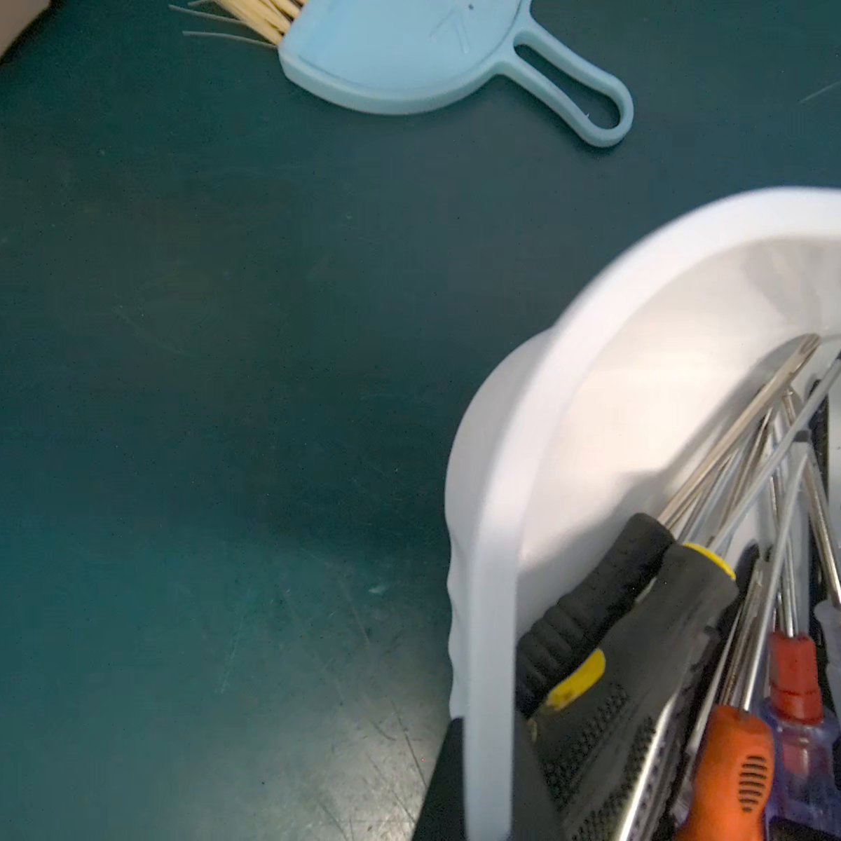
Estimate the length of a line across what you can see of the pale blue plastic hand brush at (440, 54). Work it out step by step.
True size ≈ 13.3 cm
Edge pixels: (251, 27), (620, 81)
Size in the image = √((620 − 251)² + (81 − 27)²) = 373 px
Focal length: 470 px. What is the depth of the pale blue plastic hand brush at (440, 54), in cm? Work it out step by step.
Depth = focal length × true size / size in the image = 470 × 13.3 / 373 = 16.8 cm
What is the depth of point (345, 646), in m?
0.162
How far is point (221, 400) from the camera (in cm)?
16.0
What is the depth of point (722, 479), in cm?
14.3
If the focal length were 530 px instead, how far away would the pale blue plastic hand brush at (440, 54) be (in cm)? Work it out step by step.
Depth = focal length × true size / size in the image = 530 × 13.3 / 373 = 18.9 cm
